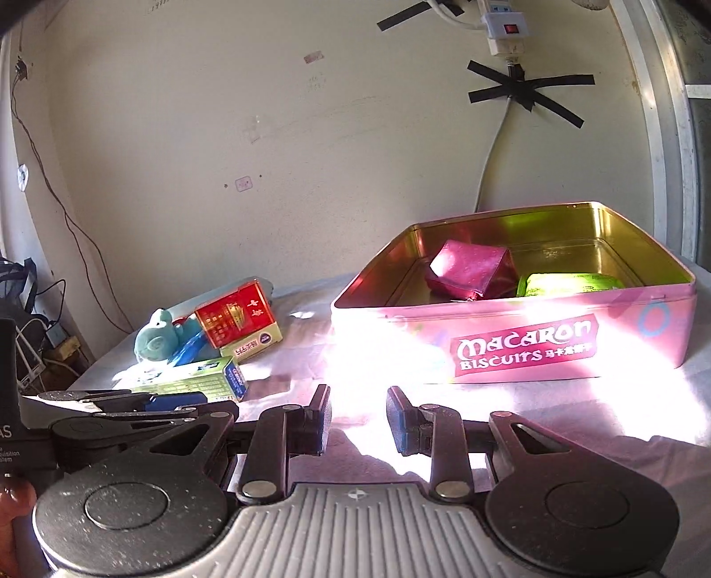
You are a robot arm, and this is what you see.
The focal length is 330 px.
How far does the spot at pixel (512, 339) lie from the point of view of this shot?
Maybe 208 millimeters.

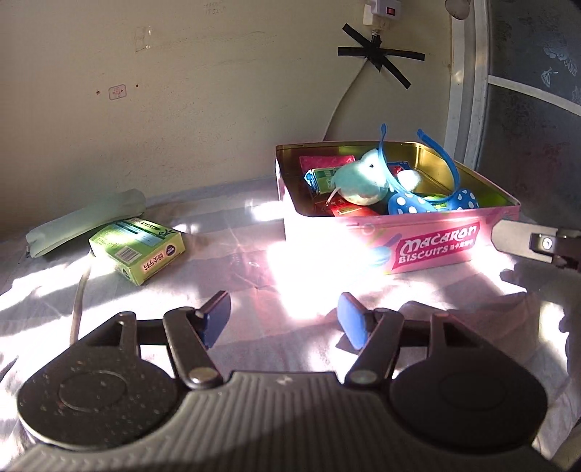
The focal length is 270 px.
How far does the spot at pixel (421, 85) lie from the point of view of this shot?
Maybe 501 millimeters.

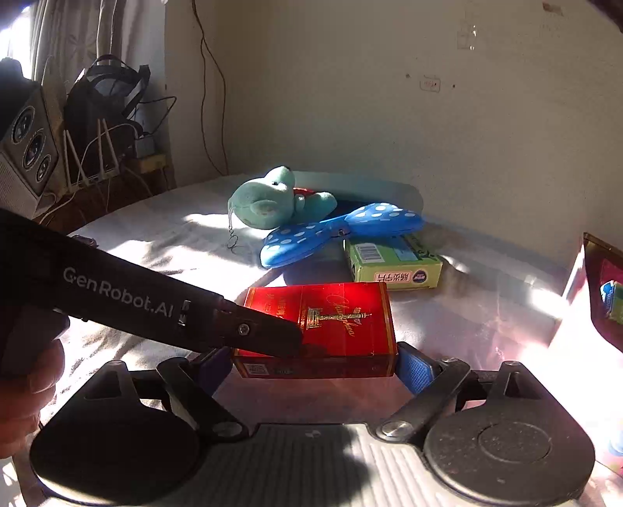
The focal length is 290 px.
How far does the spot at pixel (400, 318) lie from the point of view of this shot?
Maybe 220 millimeters.

